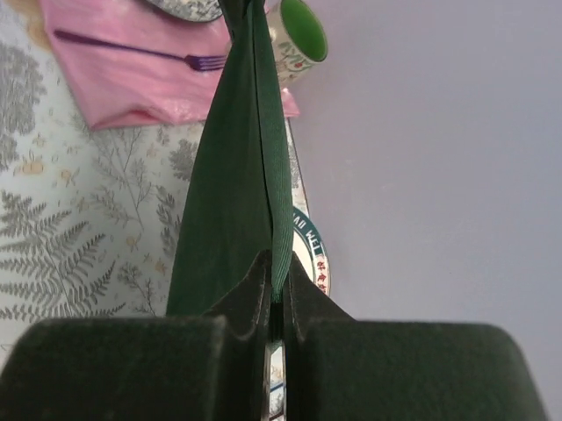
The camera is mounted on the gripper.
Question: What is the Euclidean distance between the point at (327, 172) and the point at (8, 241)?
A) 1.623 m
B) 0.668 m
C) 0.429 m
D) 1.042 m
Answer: C

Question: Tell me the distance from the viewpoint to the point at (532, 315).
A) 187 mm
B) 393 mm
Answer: B

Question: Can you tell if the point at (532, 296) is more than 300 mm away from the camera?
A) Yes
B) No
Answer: A

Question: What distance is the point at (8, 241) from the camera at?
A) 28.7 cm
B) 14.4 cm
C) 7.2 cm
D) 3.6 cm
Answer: A

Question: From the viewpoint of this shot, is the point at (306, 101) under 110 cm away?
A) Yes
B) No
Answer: A

